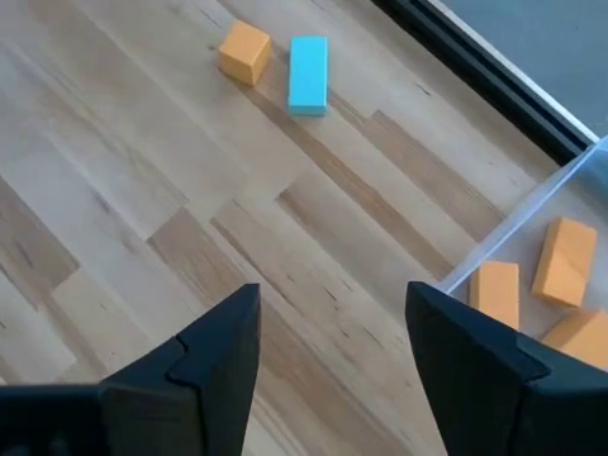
> Would the orange block @ (565, 260) need to travel left to come in line with the gripper, which stays still?
Yes.
> Which way must the teal cube @ (309, 46) move to reach the plain tan block @ (495, 278), left or right?
Right.
> Relative to the plain tan block @ (495, 278), is the teal cube @ (309, 46) up or down in the image?
Up.
> Picture-wise, does getting the teal cube @ (309, 46) to the orange block @ (565, 260) require moving it down or up?
Down.
